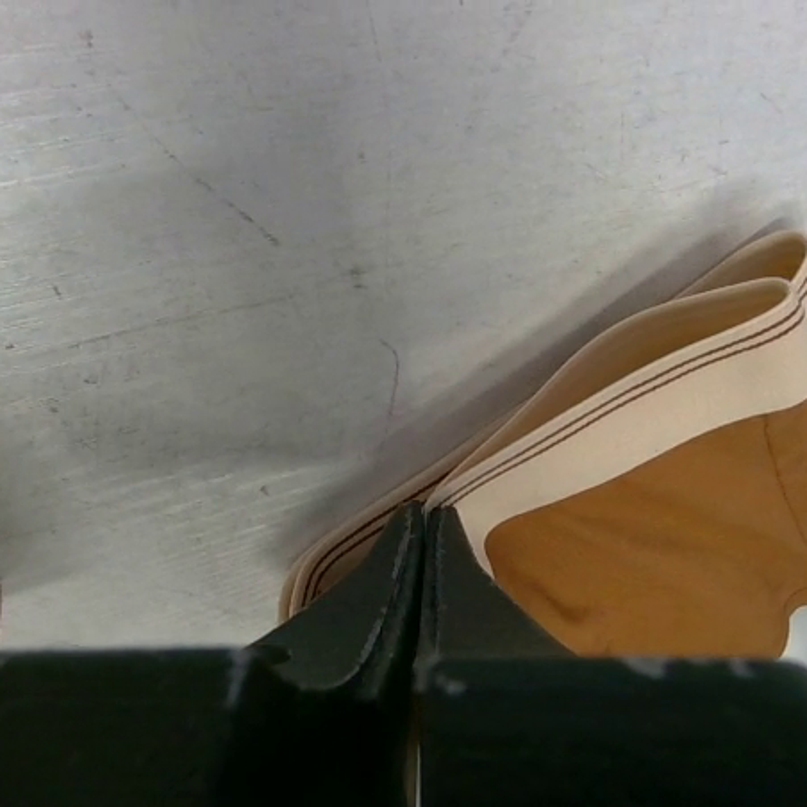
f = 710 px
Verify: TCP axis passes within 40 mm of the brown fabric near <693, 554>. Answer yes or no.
No.
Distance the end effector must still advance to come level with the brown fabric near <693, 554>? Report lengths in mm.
32 mm.
